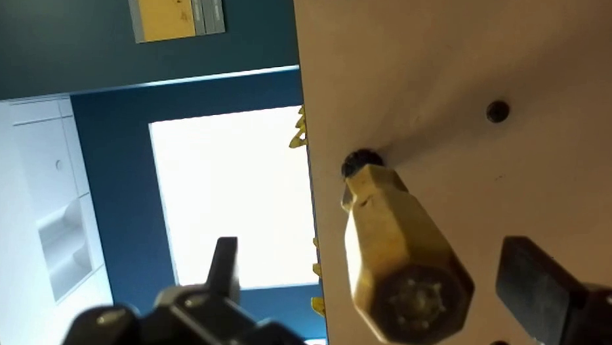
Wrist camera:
> How much farther away does point (259, 257) sit than the handle located at (388, 236)?
My estimate is 3.31 metres.
> How far apart are the handle located at (388, 236) and point (383, 46) in real space, point to point?
The distance is about 0.17 metres.
> Tell me the distance from the viewpoint to point (258, 265).
Approximately 3.48 metres.
